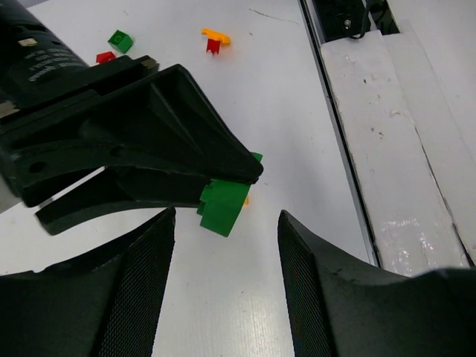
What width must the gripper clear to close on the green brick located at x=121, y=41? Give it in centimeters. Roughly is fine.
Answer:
It measures about 4 cm.
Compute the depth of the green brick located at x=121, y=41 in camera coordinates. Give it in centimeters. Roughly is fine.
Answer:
Around 54 cm.
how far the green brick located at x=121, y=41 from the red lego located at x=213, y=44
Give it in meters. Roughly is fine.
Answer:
I get 0.19 m.
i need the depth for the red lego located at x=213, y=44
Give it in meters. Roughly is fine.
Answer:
Its depth is about 0.49 m.
